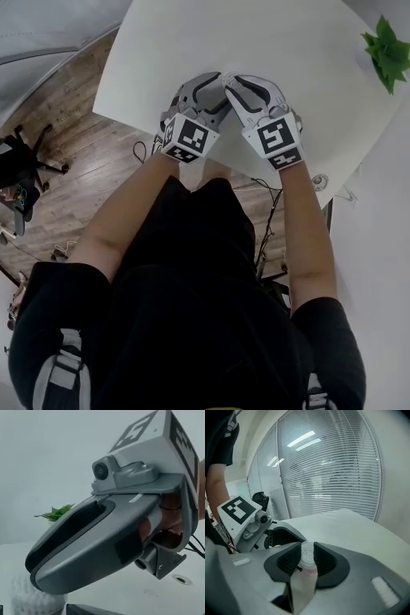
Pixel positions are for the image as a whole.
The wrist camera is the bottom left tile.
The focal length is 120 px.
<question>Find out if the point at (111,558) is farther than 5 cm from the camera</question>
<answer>Yes.</answer>
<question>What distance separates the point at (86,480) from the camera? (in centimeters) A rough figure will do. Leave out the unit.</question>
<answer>70</answer>
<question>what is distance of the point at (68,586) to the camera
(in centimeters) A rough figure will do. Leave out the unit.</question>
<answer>8</answer>
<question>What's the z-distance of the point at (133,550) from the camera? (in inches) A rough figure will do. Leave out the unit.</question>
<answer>4</answer>
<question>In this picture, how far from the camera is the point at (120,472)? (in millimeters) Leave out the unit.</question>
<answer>144</answer>
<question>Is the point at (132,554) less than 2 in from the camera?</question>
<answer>No.</answer>
